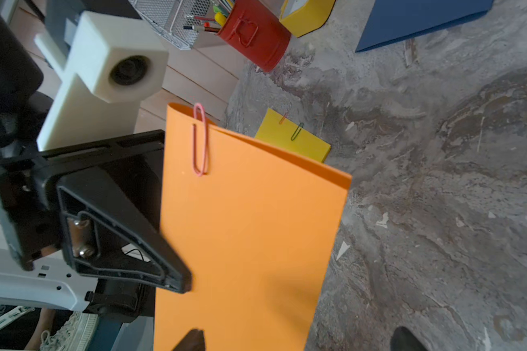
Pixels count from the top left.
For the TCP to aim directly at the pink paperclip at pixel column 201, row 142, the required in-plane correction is 1.7 inches to the left and 2.1 inches up.
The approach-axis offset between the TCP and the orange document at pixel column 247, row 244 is 1.3 inches.
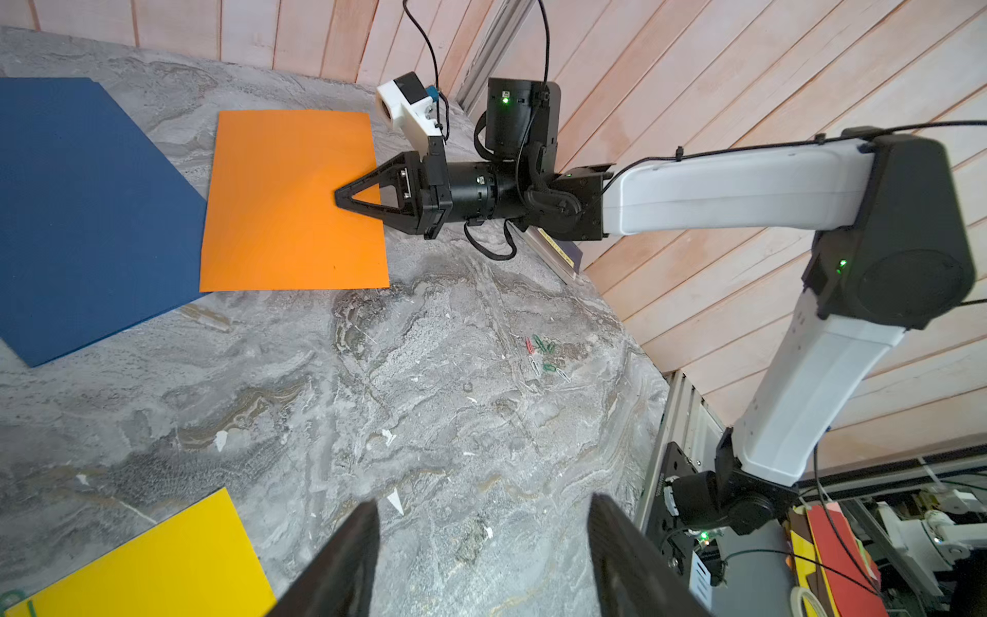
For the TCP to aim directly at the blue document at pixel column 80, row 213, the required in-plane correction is 11.5 inches to the left and 1.5 inches up.
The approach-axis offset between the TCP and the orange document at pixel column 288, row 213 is 10.5 inches.
